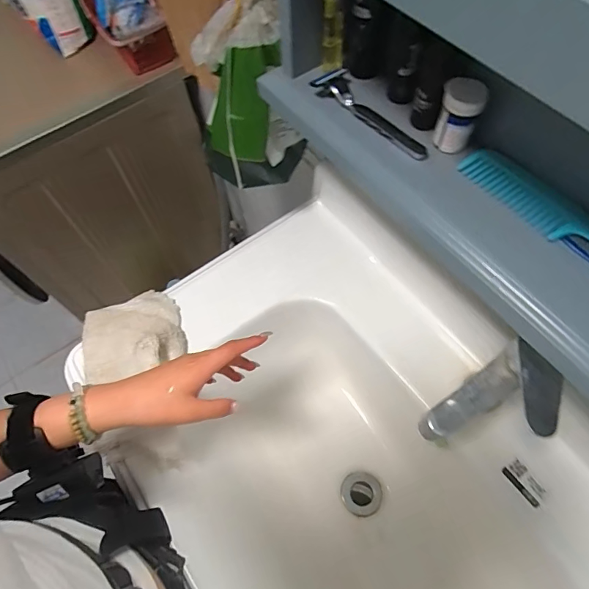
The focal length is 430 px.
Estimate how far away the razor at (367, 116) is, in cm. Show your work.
Edge pixels: (328, 72), (419, 161)
Physical size across the view ≈ 12.1 cm
Size in the image = √((419 − 328)² + (161 − 72)²) = 127 px
Depth = focal length × physical size / size in the image = 430 × 12.1 / 127 = 41.0 cm
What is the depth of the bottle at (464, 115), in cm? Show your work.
Edge pixels: (469, 77), (452, 154)
Physical size across the view ≈ 6.8 cm
Size in the image = √((469 − 452)² + (154 − 77)²) = 79 px
Depth = focal length × physical size / size in the image = 430 × 6.8 / 79 = 37.0 cm
